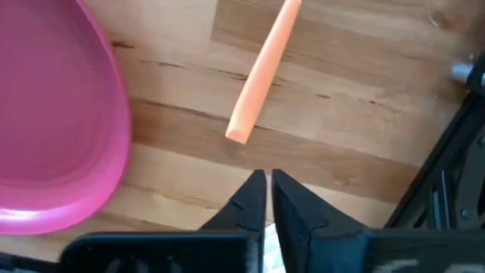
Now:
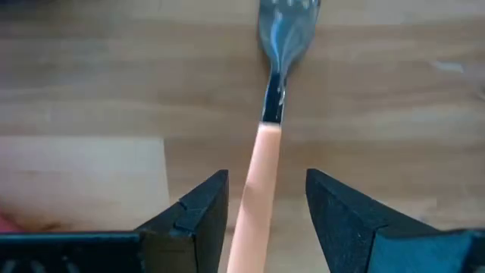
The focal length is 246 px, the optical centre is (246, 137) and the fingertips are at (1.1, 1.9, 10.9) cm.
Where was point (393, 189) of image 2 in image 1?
[361, 74]
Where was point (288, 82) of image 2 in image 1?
out of view
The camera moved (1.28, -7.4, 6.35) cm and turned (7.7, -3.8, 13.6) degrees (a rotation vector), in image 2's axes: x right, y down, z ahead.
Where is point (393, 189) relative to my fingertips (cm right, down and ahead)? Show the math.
Same point in image 1: (361, 74)
Lens distortion: small
With the camera's turn undone = (361, 74) rotated by (-7.7, 3.8, -13.6) degrees = (363, 80)
Shift in y = 80 - 189 = -109 px
Pixels from centre = 80 - 137 = -57 px
Depth = (focal length × move down - pixels from centre × move ahead) / shift = (246 × (-7.4) - (-57) × 6.35) / (-109) = (-1820.4 - (-361.95)) / (-109) = -1458.45 / (-109) = 13.4 cm
Right of the camera = (x - centre x) × depth / focal length = (393 - 246) × 13.4 / 246 = 8.0 cm
Down from the camera = (y - centre y) × depth / focal length = (189 - 137) × 13.4 / 246 = 2.8 cm
From the fingertips = (right, down, depth) - fingertips = (8.0, 2.8, 13.4) - (1.1, 1.9, 10.9) = (6.9, 0.9, 2.5) cm
Is that point where the fingertips would close? no
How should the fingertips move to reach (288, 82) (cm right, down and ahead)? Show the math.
Same point in image 1: out of view, so can't triangulate
Depth ≈ 11.4 cm
Right of the camera = (x - centre x) × depth / focal length = (288 - 246) × 11.4 / 246 = 1.9 cm
Down from the camera = (y - centre y) × depth / focal length = (82 - 137) × 11.4 / 246 = -2.5 cm
From the fingertips = (right, down, depth) - fingertips = (1.9, -2.5, 11.4) - (1.1, 1.9, 10.9) = (0.8, -4.4, 0.5) cm
Is that point where the fingertips would close? no
